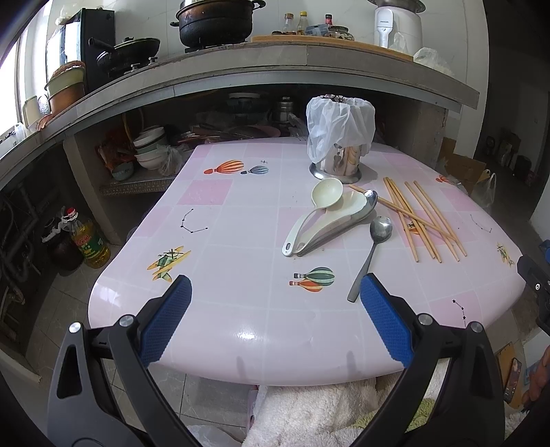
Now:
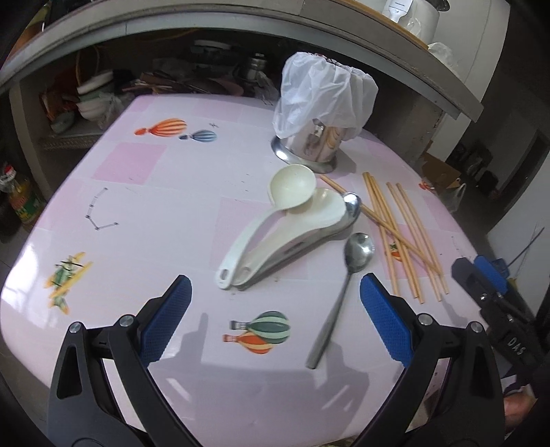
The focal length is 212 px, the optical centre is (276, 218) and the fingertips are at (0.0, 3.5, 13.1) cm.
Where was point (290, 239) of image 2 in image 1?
[328, 224]
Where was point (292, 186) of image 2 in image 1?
[327, 193]
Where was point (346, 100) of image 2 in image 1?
[351, 126]
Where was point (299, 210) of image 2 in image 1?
[334, 207]
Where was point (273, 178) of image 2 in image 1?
[313, 191]
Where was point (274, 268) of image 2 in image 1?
[320, 243]
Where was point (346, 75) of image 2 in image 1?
[347, 107]
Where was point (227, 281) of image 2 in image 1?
[289, 250]
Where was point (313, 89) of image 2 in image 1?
[328, 123]
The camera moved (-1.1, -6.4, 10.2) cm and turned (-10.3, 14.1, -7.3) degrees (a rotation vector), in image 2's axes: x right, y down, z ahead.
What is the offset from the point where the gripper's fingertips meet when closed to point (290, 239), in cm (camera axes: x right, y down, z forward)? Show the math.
Same point in image 1: (328, 224)
Lens distortion: small
Without the rotation = (328, 224) rotated by (10.3, -14.1, 7.3) degrees = (276, 189)
Parallax in y = 189 - 239 = -50 px
Pixels from centre = 189 - 218 = -29 px
Depth = (focal length * move down - pixels from centre * move ahead) / parallax = (212 * (-6.4) - (-29) * 10.2) / (-50) = (-1356.8 - (-295.8)) / (-50) = -1061 / (-50) = 21.2 cm
Right of the camera = (x - centre x) * depth / focal length = (290 - 276) * 21.2 / 212 = 1.4 cm
Down from the camera = (y - centre y) * depth / focal length = (239 - 218) * 21.2 / 212 = 2.1 cm
Offset = (right, down, depth) - fingertips = (1.4, 2.1, 21.2) - (0.0, 3.5, 13.1) = (1.4, -1.4, 8.1) cm
Would closing now pinch that exact spot? no
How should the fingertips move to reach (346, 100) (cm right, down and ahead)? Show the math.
Same point in image 1: (351, 126)
Lens distortion: too large to triangulate
Depth: about 22.5 cm
Right of the camera: about 8.7 cm
Down from the camera: about -14.8 cm
Offset = (right, down, depth) - fingertips = (8.7, -14.8, 22.5) - (0.0, 3.5, 13.1) = (8.7, -18.3, 9.4) cm
Would closing now pinch that exact spot? no
